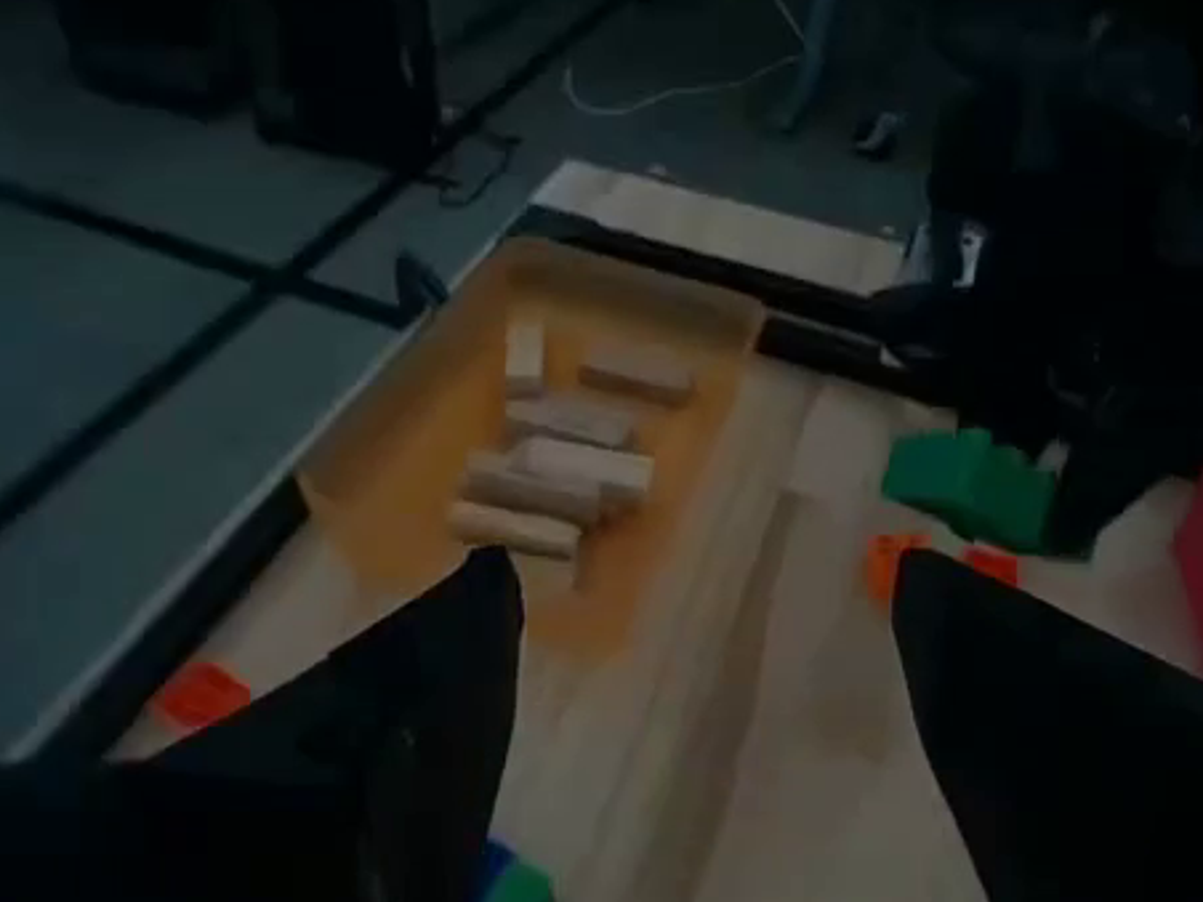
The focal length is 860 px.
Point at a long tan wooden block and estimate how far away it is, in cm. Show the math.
Pixel: (546, 456)
Endpoints: (516, 459), (649, 483)
Apparent size = √((649 − 516)² + (483 − 459)²) = 135 px
Physical size ≈ 7.6 cm
Depth = focal length × physical size / apparent size = 860 × 7.6 / 135 = 48.4 cm
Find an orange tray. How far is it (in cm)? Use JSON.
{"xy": [381, 466], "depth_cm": 51.2}
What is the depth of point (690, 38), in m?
2.983
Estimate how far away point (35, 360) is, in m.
1.734
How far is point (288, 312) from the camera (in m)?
1.873
